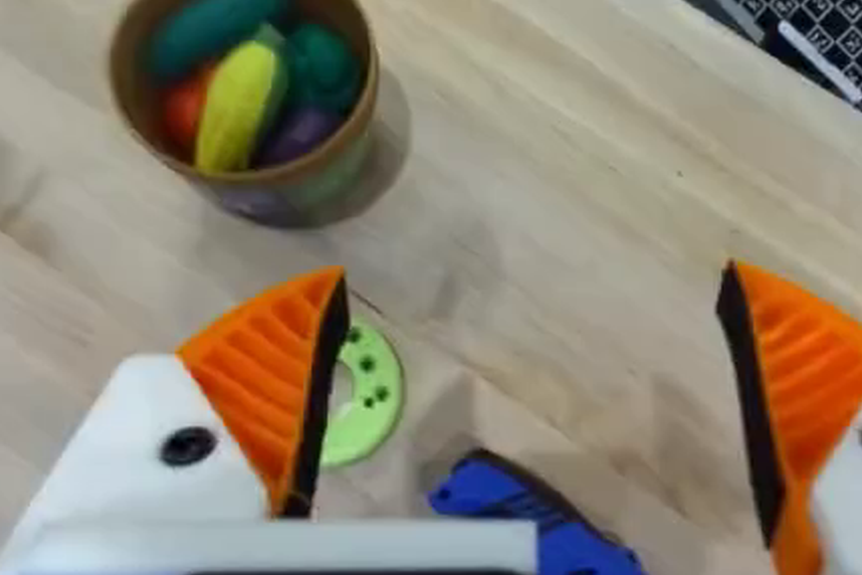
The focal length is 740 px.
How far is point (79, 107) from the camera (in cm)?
47.9
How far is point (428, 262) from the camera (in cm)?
47.5
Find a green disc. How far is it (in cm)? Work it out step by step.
Pixel: (362, 419)
Endpoints: (356, 461), (379, 332)
Apparent size = sqrt((379 - 356)^2 + (461 - 332)^2) = 131 px
Real size ≈ 7.4 cm
Distance from the camera = focal length * real size / apparent size = 740 * 7.4 / 131 = 41.8 cm
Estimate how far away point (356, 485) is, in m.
0.433
